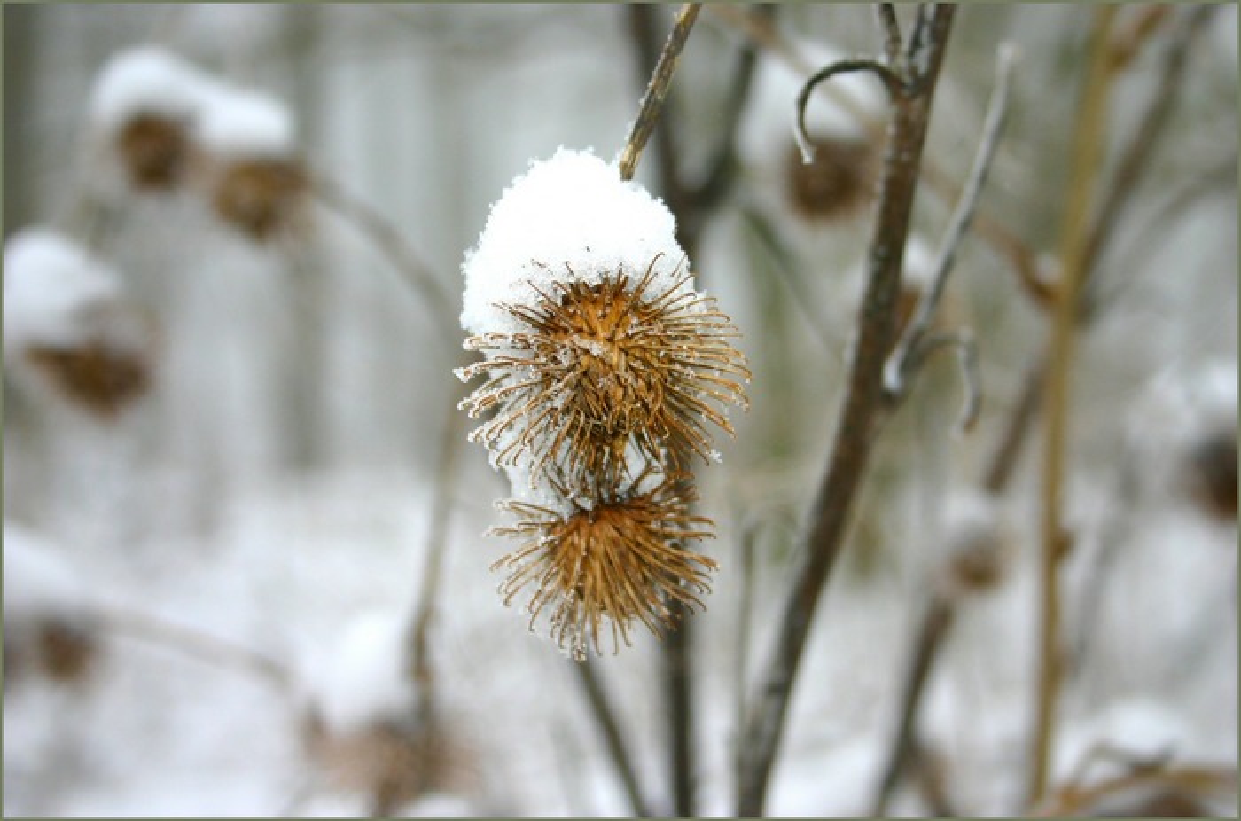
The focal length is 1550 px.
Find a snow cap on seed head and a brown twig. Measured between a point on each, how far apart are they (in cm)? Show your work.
Snow cap on seed head: pixel (566, 238), depth ≈ 14.7 cm
Brown twig: pixel (951, 249), depth ≈ 18.2 cm
Gap in the image plane ≈ 4.4 cm
Depth gap = 18.2 - 14.7 = 3.5 cm
Straight-line distance = √(gap in the image plane² + depth gap²) = √(4.4² + 3.5²) = 5.6 cm
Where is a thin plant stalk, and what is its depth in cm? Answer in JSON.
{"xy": [188, 642], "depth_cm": 32.3}
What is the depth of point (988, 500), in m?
0.310
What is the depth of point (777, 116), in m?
0.305
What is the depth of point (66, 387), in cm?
32.4
